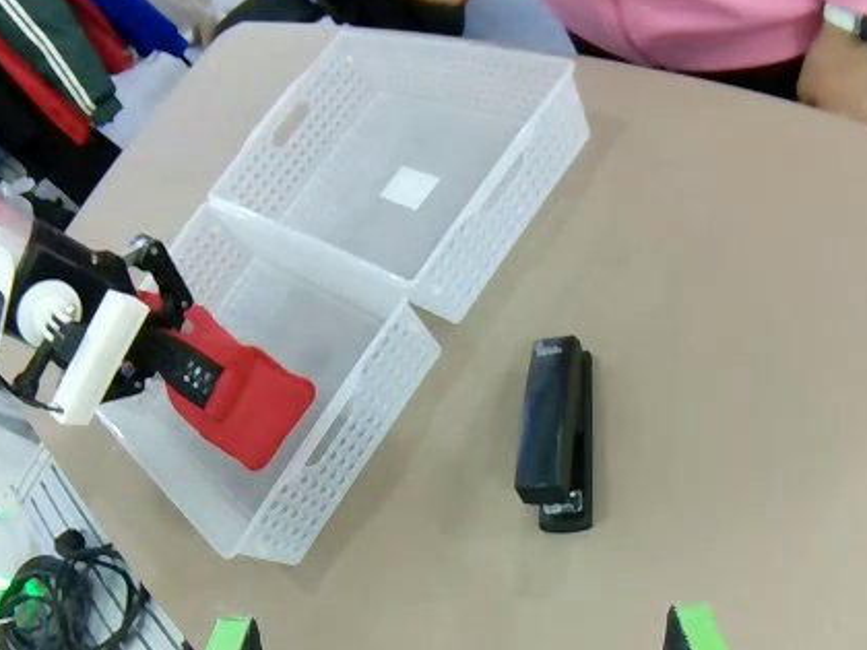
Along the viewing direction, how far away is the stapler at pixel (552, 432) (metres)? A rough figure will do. roughly 0.42 m
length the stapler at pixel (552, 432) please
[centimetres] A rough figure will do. roughly 12 cm
